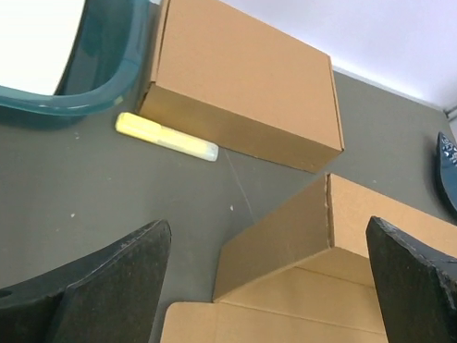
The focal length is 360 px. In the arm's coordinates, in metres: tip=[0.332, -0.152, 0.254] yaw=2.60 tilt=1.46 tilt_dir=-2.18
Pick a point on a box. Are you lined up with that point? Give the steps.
Box: at (236, 83)
Going straight down, the gripper lands at: (131, 324)
Gap right in the picture ≈ 0.051 m
Gap up in the picture ≈ 0.266 m
Picture right, in the arm's axes = (cos(yaw), sin(yaw)) = (cos(2.60), sin(2.60)) = (-0.857, 0.516)
Picture up, in the arm's axes = (-sin(yaw), cos(yaw)) = (-0.516, -0.857)
Move = gap right × picture right + gap up × picture up = 0.051 × (-0.857, 0.516) + 0.266 × (-0.516, -0.857) = (-0.181, -0.202) m
New position = tip + move = (0.332, -0.152) + (-0.181, -0.202) = (0.151, -0.354) m
Distance to move = √((-0.181)² + (-0.202)²) = 0.271 m
Lined up (within 0.02 m)? 0.271 ≥ 0.02, so no
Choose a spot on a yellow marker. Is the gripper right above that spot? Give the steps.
Yellow marker: at (131, 125)
Going straight down, the gripper lands at: (131, 324)
Gap right in the picture ≈ -0.044 m
Gap up in the picture ≈ 0.194 m
Picture right, in the arm's axes = (cos(yaw), sin(yaw)) = (cos(2.60), sin(2.60)) = (-0.857, 0.516)
Picture up, in the arm's axes = (-sin(yaw), cos(yaw)) = (-0.516, -0.857)
Move = gap right × picture right + gap up × picture up = -0.044 × (-0.857, 0.516) + 0.194 × (-0.516, -0.857) = (-0.062, -0.189) m
New position = tip + move = (0.332, -0.152) + (-0.062, -0.189) = (0.270, -0.341) m
Distance to move = √((-0.062)² + (-0.189)²) = 0.199 m
Lined up (within 0.02 m)? 0.199 ≥ 0.02, so no
